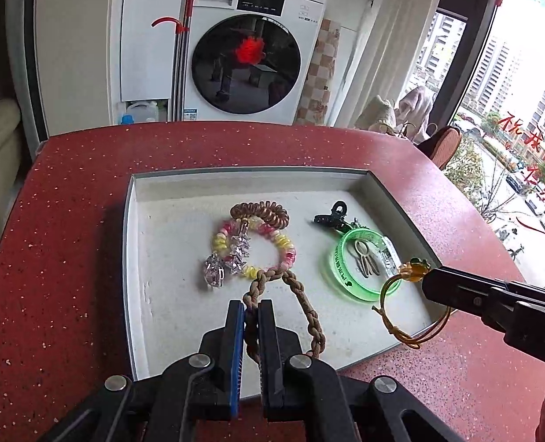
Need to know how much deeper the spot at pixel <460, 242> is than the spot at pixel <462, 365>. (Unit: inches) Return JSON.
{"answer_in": 5.9}

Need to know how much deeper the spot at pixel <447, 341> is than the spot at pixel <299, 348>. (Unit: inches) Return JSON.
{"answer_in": 5.2}

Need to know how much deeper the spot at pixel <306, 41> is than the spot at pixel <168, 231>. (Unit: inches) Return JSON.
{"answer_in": 32.1}

